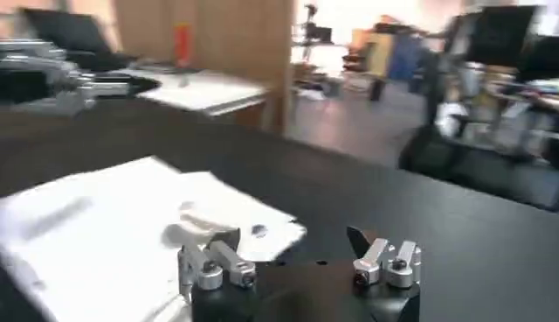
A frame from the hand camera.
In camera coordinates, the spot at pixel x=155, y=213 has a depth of 0.40 meters.
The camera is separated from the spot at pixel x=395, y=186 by 0.53 meters.
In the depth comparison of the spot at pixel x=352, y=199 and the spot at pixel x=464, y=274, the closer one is the spot at pixel x=464, y=274.
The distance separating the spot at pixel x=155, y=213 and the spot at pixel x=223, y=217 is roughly 0.09 meters.
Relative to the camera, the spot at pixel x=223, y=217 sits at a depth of 0.40 meters.
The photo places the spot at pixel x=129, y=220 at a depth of 0.37 meters.
